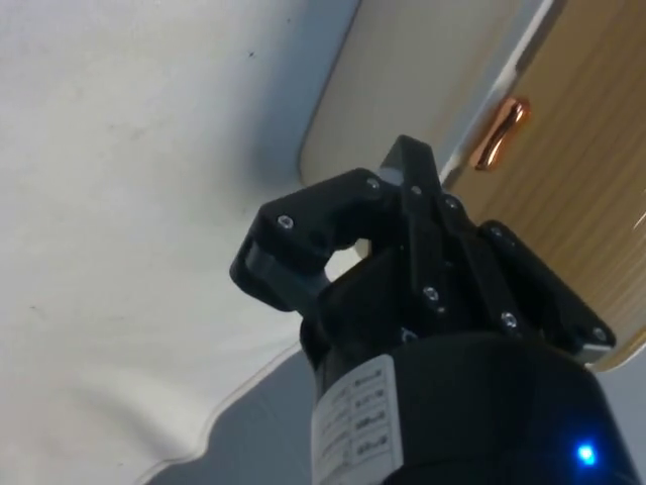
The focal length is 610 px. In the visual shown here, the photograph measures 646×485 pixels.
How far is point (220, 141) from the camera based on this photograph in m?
0.429

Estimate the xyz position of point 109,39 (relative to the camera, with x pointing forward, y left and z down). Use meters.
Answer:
(0.334, 0.116, -0.115)

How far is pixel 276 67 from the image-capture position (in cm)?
41.0

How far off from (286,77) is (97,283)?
20.6 cm

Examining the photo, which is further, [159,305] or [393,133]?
[159,305]

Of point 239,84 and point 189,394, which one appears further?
point 189,394

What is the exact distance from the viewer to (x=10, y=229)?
38.4 centimetres

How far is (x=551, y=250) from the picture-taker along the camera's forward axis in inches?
13.77

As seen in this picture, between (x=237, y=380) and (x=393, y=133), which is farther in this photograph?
(x=237, y=380)

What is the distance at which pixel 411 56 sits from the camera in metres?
0.371

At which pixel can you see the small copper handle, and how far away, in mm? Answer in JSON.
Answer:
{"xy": [502, 134], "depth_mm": 330}

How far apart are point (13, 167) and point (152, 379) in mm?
297

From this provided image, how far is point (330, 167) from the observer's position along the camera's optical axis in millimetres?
453

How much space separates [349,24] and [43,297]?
28.7 cm

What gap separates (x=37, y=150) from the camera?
1.168 feet

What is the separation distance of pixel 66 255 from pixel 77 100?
0.122 meters

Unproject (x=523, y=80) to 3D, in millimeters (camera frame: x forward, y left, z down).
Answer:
(323, -104, -90)

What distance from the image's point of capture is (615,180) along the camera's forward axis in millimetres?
321
